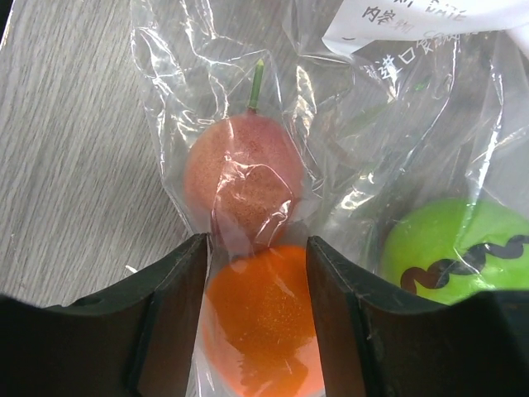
(1) Printing this photo line by line beginning at the top, would the green fruit @ (473, 246) start printing earlier than the orange fruit @ (258, 322)?
Solution: yes
(2) With a dark bar growing down from the image's top, would the orange fruit @ (258, 322) stay uncovered longer than the green fruit @ (473, 246)?
Solution: yes
(3) In a mirror-image copy of this picture, where would the orange fruit @ (258, 322) be relative to the green fruit @ (473, 246): right or left?
Solution: right
(4) Suppose someone rolled the green fruit @ (473, 246) directly at the orange fruit @ (258, 322). Would it head toward the right or left of the photo?
Solution: left
